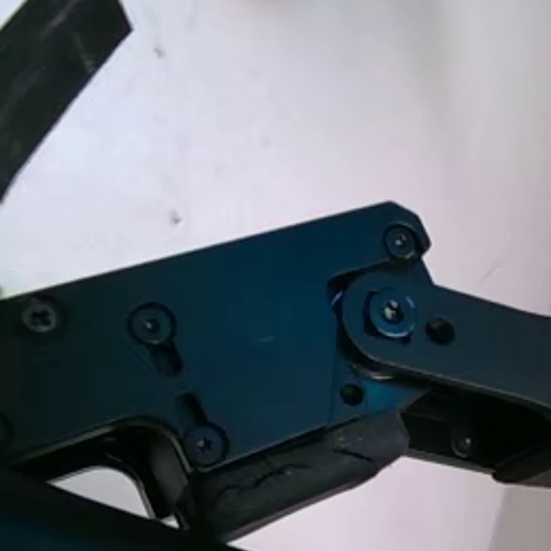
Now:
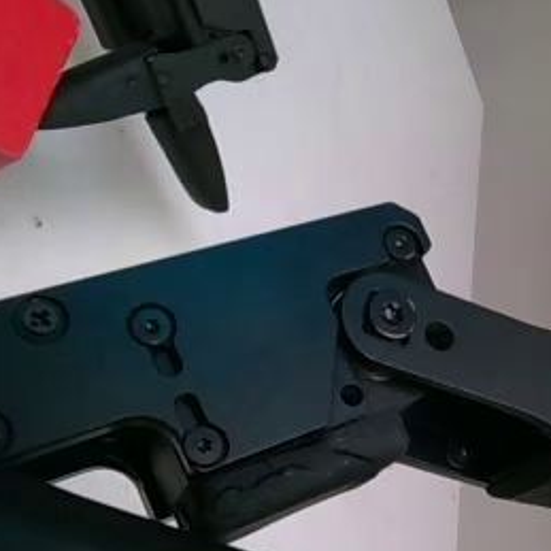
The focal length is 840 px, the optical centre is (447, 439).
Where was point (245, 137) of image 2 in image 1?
[373, 163]
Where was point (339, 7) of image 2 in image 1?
[481, 50]
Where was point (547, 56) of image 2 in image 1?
out of view
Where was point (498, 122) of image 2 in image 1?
out of view
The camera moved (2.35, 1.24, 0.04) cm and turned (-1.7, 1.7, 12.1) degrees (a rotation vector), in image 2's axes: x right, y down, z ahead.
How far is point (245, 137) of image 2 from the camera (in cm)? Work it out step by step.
Match in image 1: (373, 163)
Lens distortion: small
Corrected for the turn = (373, 163) rotated by (1.7, -1.7, -12.1) degrees = (287, 159)
Shift in x = 287 - 245 = 42 px
Pixels from centre = 287 - 447 = -160 px
Depth = (focal length * move right - pixels from centre * move ahead) / shift = (840 * 2.35 - (-160) * 0.04) / 42 = (1974 - (-6.4)) / 42 = 1980.4 / 42 = 47.2 cm
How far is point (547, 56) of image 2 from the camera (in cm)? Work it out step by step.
Match in image 1: out of view, so can't triangulate
Estimated depth ~ 110.6 cm
